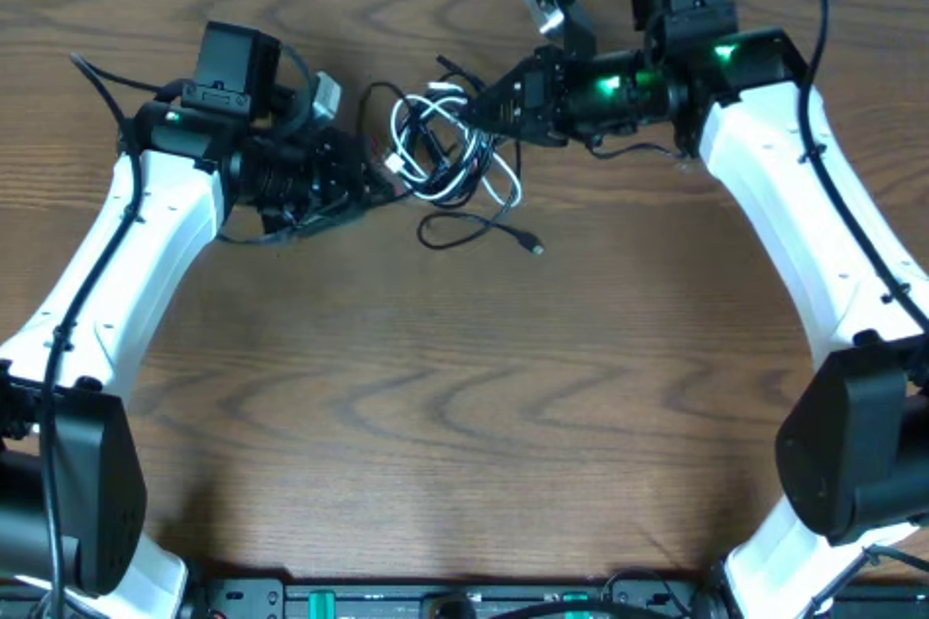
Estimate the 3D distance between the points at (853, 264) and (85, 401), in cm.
39.9
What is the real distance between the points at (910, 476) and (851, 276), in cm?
10.9
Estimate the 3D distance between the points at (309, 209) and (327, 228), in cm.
6.3
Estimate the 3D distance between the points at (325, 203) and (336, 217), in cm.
2.1
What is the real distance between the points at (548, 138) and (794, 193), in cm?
22.4
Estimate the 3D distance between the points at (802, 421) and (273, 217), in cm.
43.4
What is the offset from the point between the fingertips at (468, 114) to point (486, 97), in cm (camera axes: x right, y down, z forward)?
1.3, -1.2, -1.7
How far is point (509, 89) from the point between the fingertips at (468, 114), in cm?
4.6
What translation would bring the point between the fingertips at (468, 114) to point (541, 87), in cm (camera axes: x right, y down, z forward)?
5.0, -1.1, -6.3
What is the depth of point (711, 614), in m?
0.695
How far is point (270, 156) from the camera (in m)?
0.679
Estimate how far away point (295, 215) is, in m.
0.731
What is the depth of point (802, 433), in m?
0.487
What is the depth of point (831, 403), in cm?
44.9
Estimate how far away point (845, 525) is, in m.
0.472
